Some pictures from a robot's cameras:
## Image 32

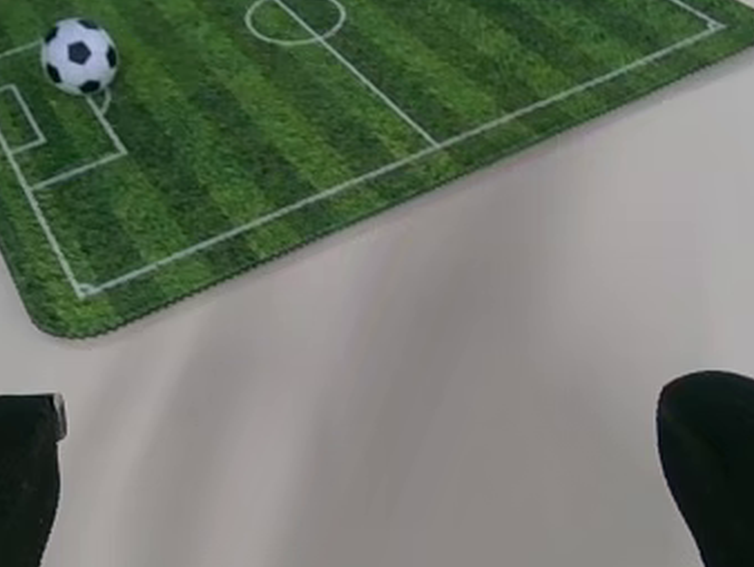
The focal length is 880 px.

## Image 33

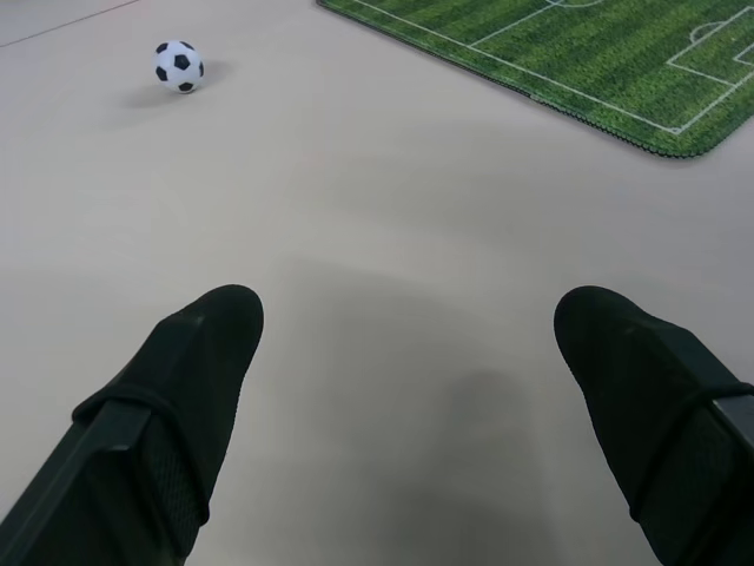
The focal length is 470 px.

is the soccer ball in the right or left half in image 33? Left
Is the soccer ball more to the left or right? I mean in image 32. Left
